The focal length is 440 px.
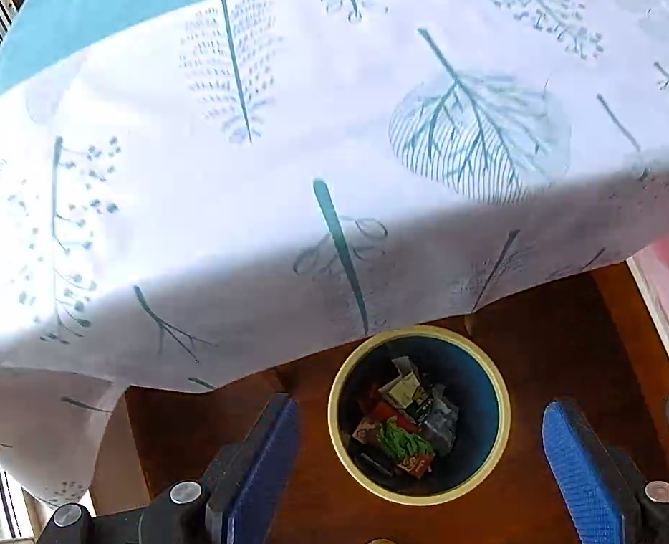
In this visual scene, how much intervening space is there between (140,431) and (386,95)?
778mm

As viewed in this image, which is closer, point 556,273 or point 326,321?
point 326,321

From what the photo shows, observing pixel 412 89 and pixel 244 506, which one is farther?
pixel 412 89

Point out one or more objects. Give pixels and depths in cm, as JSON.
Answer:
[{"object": "round waste bin", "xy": [420, 413], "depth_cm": 69.4}]

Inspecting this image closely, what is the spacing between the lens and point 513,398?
78.0cm

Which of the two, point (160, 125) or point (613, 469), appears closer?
point (613, 469)

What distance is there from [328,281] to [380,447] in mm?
555

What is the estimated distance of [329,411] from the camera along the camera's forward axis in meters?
0.56

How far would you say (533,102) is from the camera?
0.21 m

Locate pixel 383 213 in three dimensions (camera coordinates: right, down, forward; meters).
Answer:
(0.021, -0.025, 0.188)

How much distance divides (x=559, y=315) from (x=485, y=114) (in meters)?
0.76

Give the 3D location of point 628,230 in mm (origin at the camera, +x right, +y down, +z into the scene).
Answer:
(203, -32, 258)

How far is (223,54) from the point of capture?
0.24 meters

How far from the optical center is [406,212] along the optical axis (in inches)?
7.41

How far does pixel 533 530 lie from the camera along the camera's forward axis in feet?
2.23

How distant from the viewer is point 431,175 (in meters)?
0.19

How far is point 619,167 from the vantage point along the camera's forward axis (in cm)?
19.4

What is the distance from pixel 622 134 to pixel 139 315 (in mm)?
269
